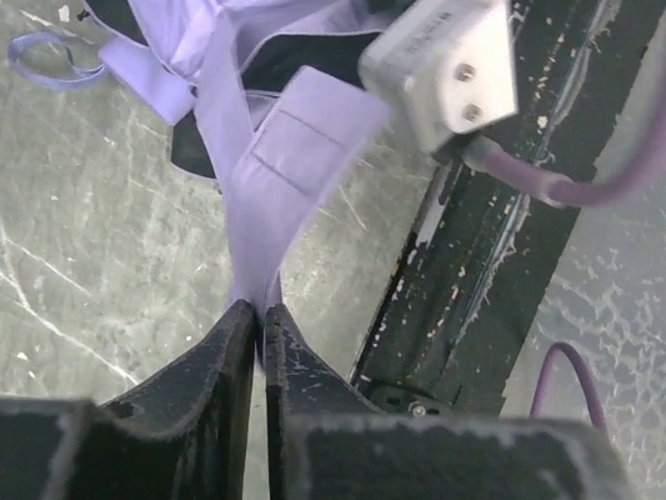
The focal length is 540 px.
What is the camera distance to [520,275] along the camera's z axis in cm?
41.6

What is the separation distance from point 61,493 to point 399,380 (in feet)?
1.257

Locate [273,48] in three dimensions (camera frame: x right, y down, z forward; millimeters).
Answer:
(-25, -83, 219)

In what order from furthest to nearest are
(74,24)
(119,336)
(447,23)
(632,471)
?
(632,471)
(119,336)
(74,24)
(447,23)

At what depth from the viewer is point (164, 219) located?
0.330 meters

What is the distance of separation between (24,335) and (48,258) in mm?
51

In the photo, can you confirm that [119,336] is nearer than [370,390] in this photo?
Yes

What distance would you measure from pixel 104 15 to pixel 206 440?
24.2 cm

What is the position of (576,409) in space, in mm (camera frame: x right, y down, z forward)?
(196, 129, 456)

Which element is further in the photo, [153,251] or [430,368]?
[430,368]

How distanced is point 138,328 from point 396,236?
0.185m

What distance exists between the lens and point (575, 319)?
0.442 metres

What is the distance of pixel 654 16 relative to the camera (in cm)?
41.6

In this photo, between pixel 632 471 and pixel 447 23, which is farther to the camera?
pixel 632 471

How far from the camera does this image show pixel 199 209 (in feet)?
1.104

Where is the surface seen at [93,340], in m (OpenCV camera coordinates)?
(-0.152, 0.057, 0.328)

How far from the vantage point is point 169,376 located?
0.088 metres

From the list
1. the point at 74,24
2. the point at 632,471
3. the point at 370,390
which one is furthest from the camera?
the point at 632,471

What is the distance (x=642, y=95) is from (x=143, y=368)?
414 mm

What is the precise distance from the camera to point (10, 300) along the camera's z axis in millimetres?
308

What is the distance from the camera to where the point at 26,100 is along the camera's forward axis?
0.294 metres

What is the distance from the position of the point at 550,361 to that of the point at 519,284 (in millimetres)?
61

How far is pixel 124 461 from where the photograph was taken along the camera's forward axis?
0.136ft
